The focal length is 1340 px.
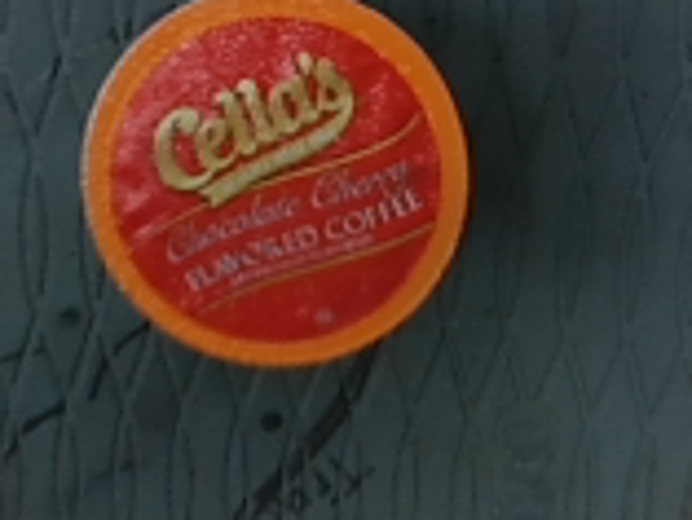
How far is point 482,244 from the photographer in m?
0.224

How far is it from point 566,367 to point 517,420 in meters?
0.012

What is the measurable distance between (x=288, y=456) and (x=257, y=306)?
60 millimetres

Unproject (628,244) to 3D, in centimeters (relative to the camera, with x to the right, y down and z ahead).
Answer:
(4.6, -0.3, 22.3)

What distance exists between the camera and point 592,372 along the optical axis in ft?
0.750

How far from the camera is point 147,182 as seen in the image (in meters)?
0.175

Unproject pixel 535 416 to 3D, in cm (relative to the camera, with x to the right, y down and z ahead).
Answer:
(3.2, 2.7, 23.0)

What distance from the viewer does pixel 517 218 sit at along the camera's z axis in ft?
0.731

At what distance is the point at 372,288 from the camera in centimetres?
17.9

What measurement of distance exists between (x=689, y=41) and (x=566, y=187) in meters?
0.029

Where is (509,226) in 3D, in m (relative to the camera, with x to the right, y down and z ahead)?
(0.027, -0.005, 0.223)

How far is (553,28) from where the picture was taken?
21.5 cm

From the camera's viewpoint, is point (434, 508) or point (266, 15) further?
point (434, 508)

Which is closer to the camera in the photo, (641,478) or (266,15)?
(266,15)

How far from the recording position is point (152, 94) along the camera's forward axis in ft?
0.568

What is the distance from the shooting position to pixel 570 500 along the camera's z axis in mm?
234

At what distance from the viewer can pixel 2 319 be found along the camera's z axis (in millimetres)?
227

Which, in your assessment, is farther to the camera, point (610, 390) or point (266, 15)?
point (610, 390)

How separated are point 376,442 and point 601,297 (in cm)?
4.5

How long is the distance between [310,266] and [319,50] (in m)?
0.028

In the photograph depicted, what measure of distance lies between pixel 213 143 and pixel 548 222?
0.233 feet
